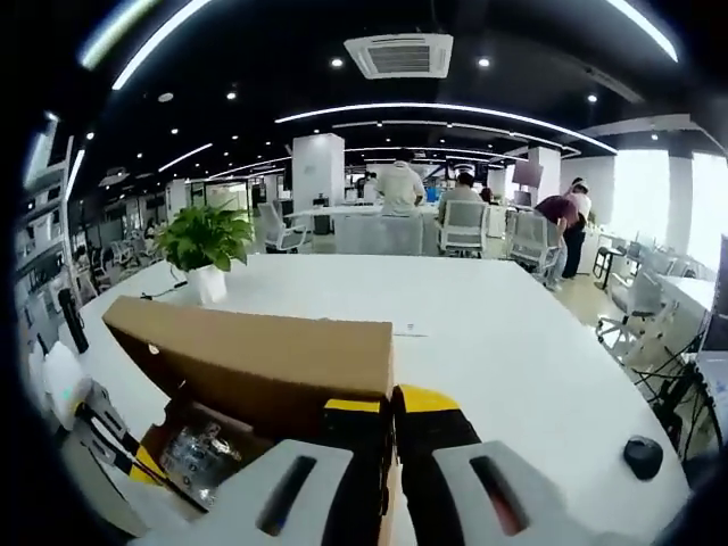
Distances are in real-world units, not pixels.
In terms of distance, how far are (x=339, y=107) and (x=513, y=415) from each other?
4.596 meters

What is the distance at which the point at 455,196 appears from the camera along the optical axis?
243.9 centimetres

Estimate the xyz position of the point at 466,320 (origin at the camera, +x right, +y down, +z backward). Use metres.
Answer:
(0.214, 0.105, -0.564)

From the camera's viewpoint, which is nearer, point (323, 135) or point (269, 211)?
point (269, 211)

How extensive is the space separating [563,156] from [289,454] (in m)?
7.055

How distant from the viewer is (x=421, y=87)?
108.10 inches

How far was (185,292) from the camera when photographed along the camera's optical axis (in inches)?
28.46

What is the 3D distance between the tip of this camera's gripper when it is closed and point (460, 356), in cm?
35.5

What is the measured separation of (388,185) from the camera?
8.380ft

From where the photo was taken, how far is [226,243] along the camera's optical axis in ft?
2.095

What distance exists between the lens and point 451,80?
2461 millimetres

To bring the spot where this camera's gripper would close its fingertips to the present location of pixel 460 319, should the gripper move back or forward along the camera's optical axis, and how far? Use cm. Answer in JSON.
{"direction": "forward", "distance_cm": 44.1}

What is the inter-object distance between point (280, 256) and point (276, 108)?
369.7 cm

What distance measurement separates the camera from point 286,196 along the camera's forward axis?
18.216 ft

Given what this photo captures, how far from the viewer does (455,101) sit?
312.9 centimetres

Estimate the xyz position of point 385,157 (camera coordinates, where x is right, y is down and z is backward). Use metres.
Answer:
(0.096, -3.110, -5.605)

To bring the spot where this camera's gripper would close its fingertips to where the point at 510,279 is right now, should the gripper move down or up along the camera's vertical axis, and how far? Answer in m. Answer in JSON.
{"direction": "up", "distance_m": 0.052}

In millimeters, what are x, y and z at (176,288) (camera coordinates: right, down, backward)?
(-904, 45, -768)

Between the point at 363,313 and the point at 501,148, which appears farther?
the point at 501,148

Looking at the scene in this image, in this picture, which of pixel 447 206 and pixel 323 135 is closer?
pixel 447 206

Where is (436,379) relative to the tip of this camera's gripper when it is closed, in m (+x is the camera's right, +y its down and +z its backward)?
(0.084, 0.121, -0.256)

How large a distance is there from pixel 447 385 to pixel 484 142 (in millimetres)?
6805

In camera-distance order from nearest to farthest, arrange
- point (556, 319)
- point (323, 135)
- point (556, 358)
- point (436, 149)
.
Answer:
point (556, 358)
point (556, 319)
point (323, 135)
point (436, 149)

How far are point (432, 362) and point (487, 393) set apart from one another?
0.407 ft

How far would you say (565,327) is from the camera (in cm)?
48.7

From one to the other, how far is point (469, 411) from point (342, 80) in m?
3.831

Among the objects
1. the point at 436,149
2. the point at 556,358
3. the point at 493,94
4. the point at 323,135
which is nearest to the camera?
the point at 556,358
